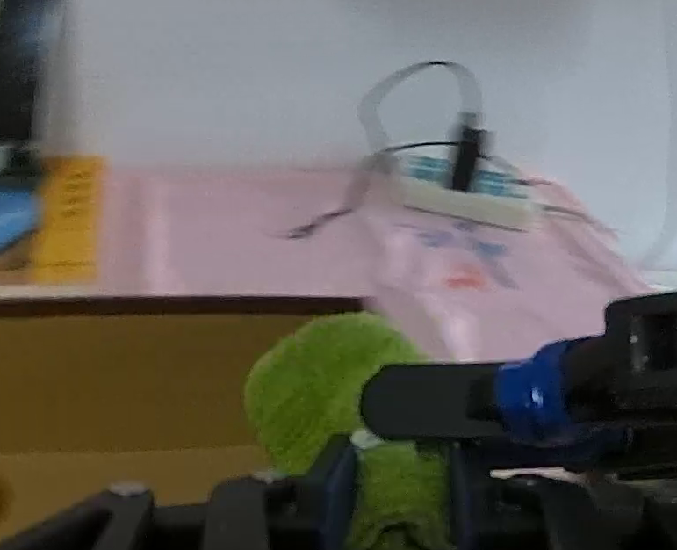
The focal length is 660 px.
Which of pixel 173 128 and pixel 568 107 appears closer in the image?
pixel 173 128

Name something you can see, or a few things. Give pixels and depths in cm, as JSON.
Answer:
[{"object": "black upright box", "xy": [23, 66], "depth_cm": 56.0}, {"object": "pink cloth", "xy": [234, 233], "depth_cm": 61.7}, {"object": "open cardboard box", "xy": [75, 316], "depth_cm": 32.2}, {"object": "power strip", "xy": [471, 198], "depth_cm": 71.3}]

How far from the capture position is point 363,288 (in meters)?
0.575

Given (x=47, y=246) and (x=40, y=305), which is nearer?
(x=40, y=305)

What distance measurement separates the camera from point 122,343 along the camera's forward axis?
1.108 feet

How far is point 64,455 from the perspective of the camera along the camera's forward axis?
0.360 meters

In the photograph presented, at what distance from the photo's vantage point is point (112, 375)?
34.6 cm

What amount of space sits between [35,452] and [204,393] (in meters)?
0.115

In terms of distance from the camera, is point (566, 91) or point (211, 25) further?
point (566, 91)

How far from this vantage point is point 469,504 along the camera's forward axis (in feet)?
0.339

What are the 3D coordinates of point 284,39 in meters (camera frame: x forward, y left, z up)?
(0.672, 0.062, 0.253)

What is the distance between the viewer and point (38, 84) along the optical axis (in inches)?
22.32

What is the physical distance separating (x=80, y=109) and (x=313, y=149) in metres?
0.273

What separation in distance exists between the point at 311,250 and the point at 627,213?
23.09 inches

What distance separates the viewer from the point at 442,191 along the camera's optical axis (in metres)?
0.714

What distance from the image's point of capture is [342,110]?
737 mm

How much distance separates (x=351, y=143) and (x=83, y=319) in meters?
0.497

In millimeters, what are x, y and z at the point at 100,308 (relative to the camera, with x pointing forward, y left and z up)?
(326, 125, -17)
